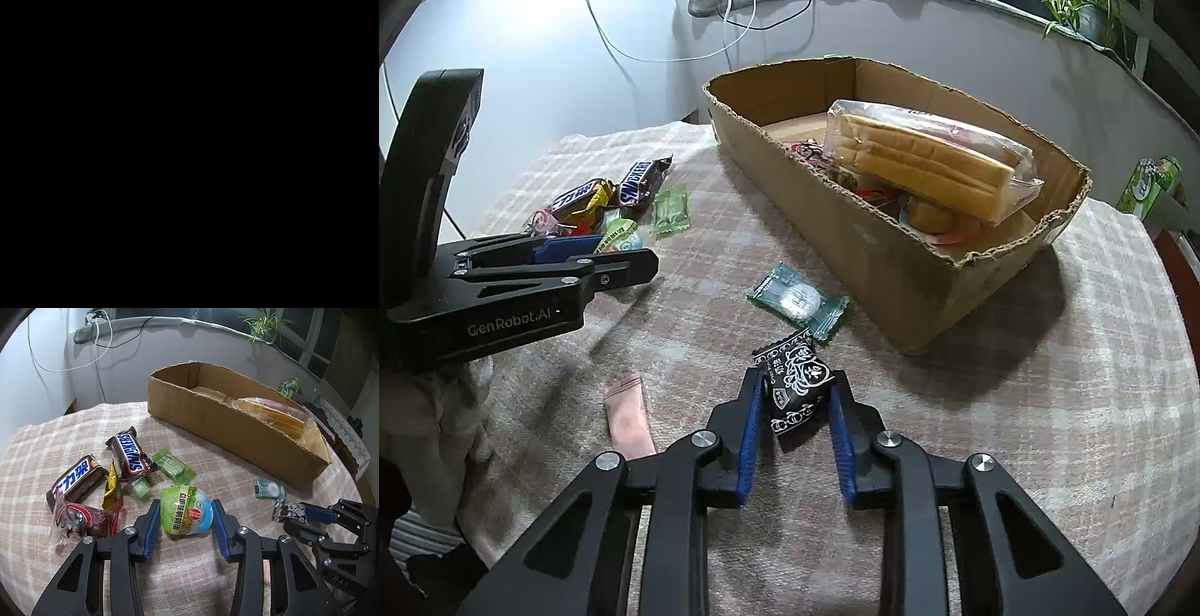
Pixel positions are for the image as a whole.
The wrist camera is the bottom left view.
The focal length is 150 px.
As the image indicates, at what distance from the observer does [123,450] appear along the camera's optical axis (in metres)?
0.131

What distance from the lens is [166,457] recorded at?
15.3 centimetres

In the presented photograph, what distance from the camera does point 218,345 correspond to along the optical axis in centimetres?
45.2

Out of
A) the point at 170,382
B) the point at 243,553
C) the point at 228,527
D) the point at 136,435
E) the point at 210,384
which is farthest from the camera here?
the point at 210,384

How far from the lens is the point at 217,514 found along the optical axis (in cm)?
9.7

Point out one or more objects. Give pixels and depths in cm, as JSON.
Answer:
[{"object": "black packet", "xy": [290, 511], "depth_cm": 12.3}, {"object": "red-brown packet", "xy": [80, 518], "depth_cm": 7.3}, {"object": "yellow wrapper", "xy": [111, 483], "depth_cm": 10.6}]

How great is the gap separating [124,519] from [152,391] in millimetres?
149

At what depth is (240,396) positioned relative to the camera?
10.20 inches

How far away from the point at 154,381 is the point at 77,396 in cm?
58.6

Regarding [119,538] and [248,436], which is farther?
[248,436]

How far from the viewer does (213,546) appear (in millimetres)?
107

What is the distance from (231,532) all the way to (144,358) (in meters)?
0.620

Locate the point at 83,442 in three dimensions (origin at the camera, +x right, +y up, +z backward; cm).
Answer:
(-13.3, 2.9, -15.2)

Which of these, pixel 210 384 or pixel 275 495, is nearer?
pixel 275 495

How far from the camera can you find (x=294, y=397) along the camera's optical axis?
61.3cm

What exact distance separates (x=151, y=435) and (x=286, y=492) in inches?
7.41

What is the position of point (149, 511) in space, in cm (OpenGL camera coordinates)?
(-2.6, -3.2, -9.8)

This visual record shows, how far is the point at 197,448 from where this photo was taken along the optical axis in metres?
0.174
